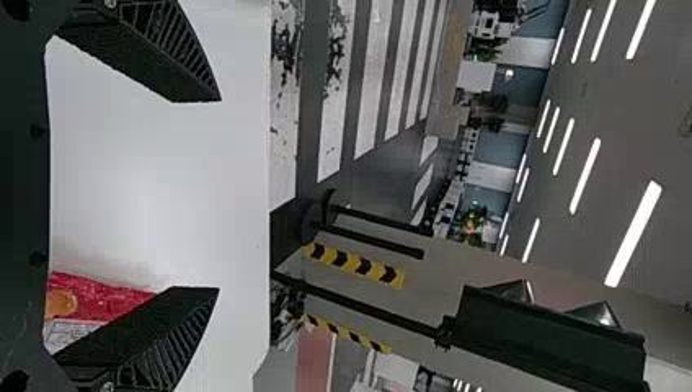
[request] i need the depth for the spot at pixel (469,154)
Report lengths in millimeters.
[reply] It's about 14721mm away.
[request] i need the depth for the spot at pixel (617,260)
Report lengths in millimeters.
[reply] It's about 3665mm away.
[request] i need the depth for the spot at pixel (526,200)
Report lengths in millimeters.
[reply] It's about 10512mm away.
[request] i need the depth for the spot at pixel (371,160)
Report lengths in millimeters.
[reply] It's about 3851mm away.
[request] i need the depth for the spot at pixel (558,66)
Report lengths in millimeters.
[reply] It's about 11152mm away.
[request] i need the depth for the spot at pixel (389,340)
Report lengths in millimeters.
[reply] It's about 2684mm away.
